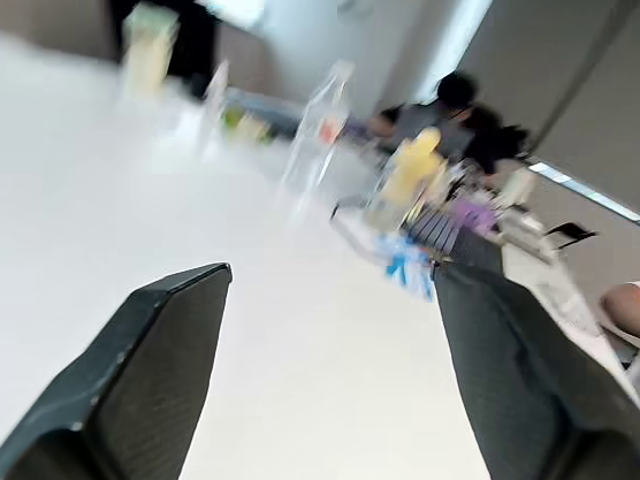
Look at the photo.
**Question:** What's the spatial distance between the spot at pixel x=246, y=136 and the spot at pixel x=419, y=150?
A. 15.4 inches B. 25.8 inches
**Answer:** A.

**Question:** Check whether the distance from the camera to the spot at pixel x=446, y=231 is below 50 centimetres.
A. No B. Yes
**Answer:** A.

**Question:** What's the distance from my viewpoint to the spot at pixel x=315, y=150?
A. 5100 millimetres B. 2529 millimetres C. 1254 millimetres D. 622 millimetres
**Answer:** D.

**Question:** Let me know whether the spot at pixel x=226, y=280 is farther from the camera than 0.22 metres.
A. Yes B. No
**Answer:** B.

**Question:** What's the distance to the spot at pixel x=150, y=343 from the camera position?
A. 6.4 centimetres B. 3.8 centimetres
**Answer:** A.

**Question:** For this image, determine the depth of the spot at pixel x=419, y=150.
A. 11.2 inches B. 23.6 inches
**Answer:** B.

